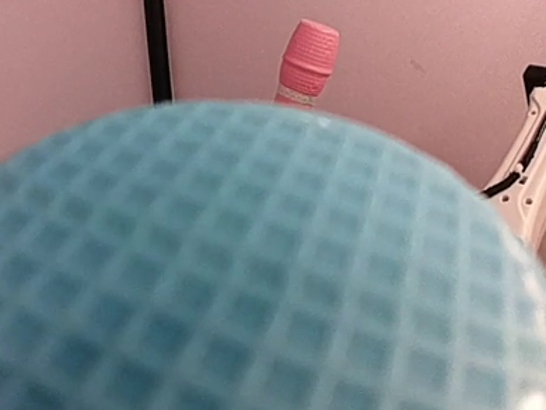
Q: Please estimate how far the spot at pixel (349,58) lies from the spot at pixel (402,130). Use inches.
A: 6.2 inches
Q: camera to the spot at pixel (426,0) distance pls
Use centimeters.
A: 72.6 centimeters
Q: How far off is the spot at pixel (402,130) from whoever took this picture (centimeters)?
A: 82.3 centimeters
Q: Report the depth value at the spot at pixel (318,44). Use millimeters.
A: 390 millimeters
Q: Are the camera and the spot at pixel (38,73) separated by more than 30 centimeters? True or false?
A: true
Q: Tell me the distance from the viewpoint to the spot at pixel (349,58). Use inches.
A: 32.0 inches
